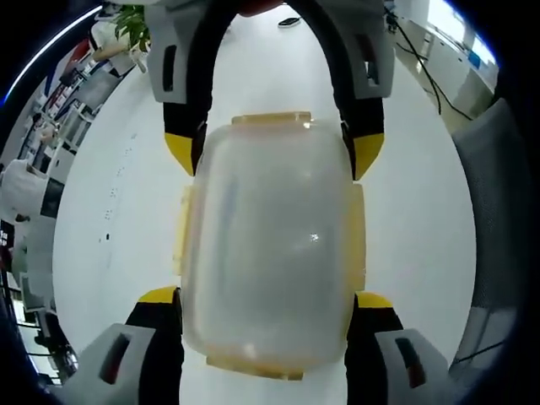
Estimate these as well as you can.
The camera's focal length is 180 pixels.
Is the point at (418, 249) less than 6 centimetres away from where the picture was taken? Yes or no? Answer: No
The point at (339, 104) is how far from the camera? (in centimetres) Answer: 7.5
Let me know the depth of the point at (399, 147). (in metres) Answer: 0.170
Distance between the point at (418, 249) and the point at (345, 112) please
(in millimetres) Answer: 164
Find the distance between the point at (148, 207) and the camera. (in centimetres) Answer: 20.9
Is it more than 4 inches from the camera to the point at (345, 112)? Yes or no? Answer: No
